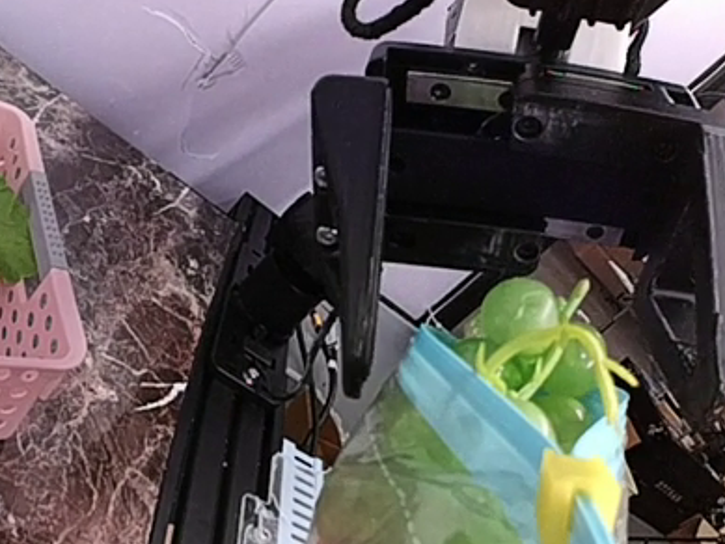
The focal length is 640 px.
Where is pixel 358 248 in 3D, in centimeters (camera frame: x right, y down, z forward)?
(-0.1, -0.5, 14.0)

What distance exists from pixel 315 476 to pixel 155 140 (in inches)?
16.98

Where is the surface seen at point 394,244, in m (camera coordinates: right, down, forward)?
(0.010, -0.008, 0.200)

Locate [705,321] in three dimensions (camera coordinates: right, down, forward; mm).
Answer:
(81, 10, 137)

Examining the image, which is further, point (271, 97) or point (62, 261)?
point (271, 97)

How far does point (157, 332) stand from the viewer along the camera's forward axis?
0.467m

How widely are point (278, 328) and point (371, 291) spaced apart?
1.363ft

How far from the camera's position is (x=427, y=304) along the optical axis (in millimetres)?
775

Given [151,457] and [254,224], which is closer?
[151,457]

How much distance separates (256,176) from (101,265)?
0.965 feet

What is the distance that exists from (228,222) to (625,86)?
54.1 centimetres

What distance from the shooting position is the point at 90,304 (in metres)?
0.431

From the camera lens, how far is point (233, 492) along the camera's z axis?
40.7 centimetres

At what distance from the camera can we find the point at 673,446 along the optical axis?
3.068 metres

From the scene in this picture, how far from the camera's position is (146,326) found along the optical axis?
461 millimetres

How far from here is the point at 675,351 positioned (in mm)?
155

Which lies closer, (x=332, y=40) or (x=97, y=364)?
(x=97, y=364)

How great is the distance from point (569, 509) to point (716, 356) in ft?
0.283

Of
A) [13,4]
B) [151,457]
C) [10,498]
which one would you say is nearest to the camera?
[10,498]

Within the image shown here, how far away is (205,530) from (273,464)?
9.3cm

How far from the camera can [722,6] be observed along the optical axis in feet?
2.028

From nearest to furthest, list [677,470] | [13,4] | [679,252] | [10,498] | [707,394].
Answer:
[707,394], [679,252], [10,498], [13,4], [677,470]

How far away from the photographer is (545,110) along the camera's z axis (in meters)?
0.165
